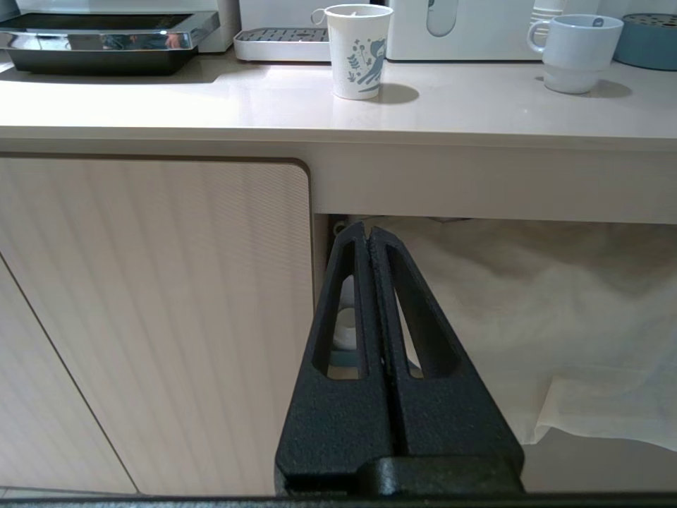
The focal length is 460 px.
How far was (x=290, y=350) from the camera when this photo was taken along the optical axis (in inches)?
26.12

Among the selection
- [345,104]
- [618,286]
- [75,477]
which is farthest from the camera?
[75,477]

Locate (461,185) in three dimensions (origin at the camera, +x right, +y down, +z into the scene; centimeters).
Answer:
(13.3, -7.4, 50.3)

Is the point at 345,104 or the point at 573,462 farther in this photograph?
the point at 573,462

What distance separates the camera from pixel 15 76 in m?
0.605

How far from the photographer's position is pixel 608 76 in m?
0.610

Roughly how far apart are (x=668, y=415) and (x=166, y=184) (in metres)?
0.836

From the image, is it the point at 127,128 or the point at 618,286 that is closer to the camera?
the point at 127,128

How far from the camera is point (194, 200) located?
51.5 centimetres

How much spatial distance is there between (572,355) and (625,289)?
0.446 ft

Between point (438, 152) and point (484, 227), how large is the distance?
362 millimetres

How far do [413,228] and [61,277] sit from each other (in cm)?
54.5

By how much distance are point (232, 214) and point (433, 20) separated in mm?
374

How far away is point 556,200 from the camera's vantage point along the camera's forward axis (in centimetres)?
50.9

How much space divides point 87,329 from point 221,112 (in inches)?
15.39

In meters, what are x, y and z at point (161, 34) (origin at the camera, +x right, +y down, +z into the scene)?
(-0.212, -0.263, 0.548)

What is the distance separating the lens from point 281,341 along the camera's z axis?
2.144 feet

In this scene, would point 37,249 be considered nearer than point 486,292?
Yes

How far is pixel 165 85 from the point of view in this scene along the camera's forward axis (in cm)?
57.6

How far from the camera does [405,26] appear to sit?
62.0 cm

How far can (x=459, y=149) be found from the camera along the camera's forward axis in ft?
1.561

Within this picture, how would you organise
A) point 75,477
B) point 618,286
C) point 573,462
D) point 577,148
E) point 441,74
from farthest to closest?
point 75,477
point 573,462
point 618,286
point 441,74
point 577,148

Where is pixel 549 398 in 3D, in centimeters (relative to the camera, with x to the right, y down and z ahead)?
(35.4, 24.1, 77.4)
